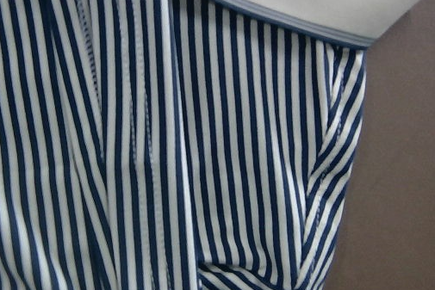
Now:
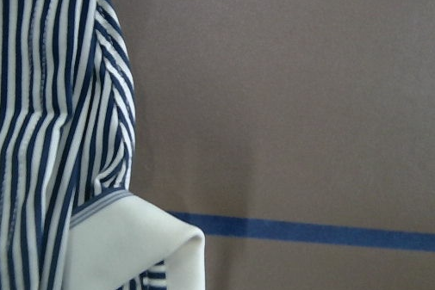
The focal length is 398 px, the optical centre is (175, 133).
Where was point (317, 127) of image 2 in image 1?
out of view
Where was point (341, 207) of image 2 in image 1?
out of view
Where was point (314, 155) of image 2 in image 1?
out of view
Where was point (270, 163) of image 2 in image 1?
out of view
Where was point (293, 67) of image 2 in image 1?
out of view
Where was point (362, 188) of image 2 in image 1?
out of view
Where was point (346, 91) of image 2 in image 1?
out of view
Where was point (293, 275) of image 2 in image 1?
out of view
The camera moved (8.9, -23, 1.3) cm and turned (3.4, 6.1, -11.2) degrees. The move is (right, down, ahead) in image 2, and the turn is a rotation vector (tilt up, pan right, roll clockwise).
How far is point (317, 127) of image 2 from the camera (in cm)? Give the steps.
In image 1: out of view, so can't triangulate
Depth by eye ≈ 19.9 cm
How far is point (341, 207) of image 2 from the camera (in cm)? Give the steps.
In image 1: out of view, so can't triangulate
Depth by eye ≈ 20.1 cm
